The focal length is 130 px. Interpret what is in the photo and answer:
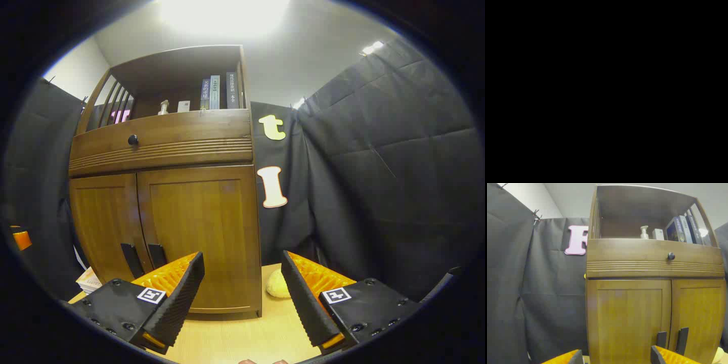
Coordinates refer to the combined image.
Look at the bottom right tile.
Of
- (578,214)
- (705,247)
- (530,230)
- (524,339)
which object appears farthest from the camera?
(578,214)

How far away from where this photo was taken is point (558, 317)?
2.830 ft

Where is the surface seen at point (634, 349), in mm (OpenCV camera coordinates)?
(94, 305, 378)

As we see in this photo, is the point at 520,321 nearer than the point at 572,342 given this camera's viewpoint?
Yes

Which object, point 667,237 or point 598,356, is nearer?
point 598,356

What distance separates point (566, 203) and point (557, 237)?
1565 mm

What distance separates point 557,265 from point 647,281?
0.78m

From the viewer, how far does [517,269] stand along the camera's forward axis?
80.5 centimetres

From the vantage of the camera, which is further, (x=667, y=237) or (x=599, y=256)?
(x=667, y=237)

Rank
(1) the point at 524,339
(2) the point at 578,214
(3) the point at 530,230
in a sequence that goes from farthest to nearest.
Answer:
(2) the point at 578,214 > (3) the point at 530,230 > (1) the point at 524,339

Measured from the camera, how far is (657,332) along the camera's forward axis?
385 millimetres

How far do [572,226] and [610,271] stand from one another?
0.88 metres

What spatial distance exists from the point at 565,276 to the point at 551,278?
11.3 centimetres

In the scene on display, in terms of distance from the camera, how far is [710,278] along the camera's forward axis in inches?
15.90

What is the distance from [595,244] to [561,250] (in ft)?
2.18

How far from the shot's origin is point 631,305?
0.41 meters

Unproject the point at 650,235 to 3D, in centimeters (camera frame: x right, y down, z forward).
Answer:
(27.9, -29.3, 80.2)

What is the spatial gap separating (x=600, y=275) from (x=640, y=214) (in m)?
0.66

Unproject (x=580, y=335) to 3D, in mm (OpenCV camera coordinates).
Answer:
(-208, 513, 845)

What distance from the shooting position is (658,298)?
0.41m

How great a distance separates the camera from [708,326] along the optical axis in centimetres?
37.0

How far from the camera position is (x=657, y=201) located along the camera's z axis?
65.1cm

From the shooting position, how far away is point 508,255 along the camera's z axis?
723mm
